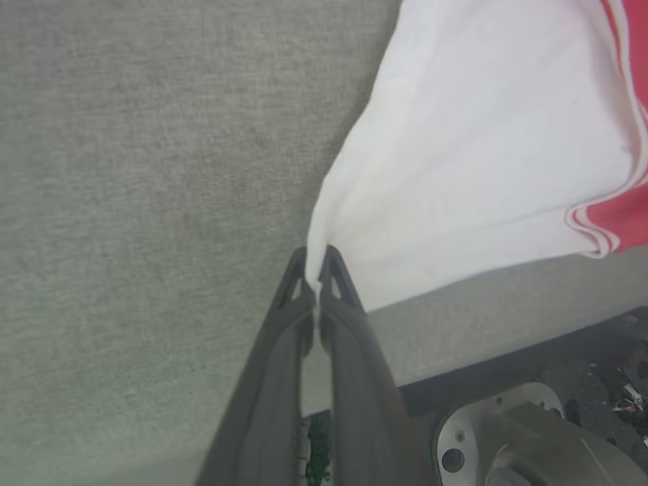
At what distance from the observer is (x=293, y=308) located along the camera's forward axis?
0.081 m

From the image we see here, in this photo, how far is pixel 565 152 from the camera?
6.12 inches

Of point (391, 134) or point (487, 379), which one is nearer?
point (391, 134)

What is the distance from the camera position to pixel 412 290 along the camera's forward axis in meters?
0.153

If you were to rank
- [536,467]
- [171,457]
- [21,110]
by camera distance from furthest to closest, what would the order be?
[536,467], [171,457], [21,110]

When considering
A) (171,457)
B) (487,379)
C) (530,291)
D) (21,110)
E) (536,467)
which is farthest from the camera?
(487,379)

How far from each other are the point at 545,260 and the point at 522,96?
0.085m

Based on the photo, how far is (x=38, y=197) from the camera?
4.52 inches

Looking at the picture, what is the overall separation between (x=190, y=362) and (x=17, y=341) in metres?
0.062

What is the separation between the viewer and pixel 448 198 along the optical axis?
147 mm

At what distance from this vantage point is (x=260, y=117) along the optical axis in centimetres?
12.6

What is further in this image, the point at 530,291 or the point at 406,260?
the point at 530,291

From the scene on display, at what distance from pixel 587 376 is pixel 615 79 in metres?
0.457

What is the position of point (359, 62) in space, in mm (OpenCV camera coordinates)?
(15, -73, 131)

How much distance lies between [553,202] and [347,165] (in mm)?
112

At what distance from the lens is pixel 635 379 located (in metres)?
0.440

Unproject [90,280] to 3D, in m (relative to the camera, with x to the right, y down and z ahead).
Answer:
(-0.086, 0.014, 0.121)

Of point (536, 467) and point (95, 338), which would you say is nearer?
point (95, 338)

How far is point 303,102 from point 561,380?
519 millimetres

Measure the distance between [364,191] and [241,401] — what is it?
0.306 ft

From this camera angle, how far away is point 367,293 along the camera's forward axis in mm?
145

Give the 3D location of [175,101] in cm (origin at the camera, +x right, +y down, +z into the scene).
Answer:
(-5.4, -5.2, 12.0)

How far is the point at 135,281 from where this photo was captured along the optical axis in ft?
0.408
